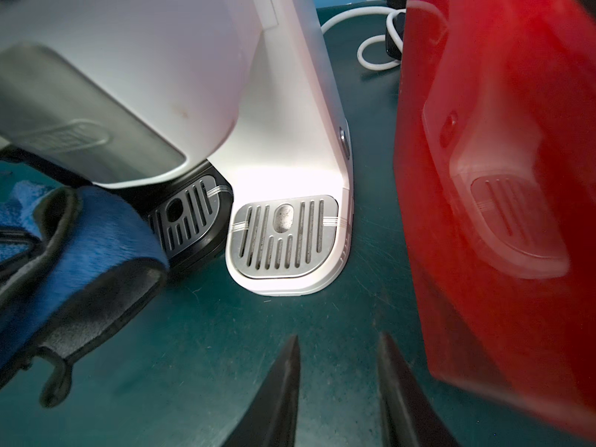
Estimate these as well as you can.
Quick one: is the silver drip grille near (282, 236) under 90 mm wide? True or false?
True.
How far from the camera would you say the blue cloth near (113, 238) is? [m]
0.152 m.
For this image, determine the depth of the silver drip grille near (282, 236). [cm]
22.8 cm.
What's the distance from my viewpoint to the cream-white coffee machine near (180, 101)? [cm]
8.3 cm.
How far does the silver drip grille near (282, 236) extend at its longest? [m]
0.100 m.
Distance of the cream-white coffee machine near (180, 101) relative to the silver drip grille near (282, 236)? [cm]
15.4 cm.
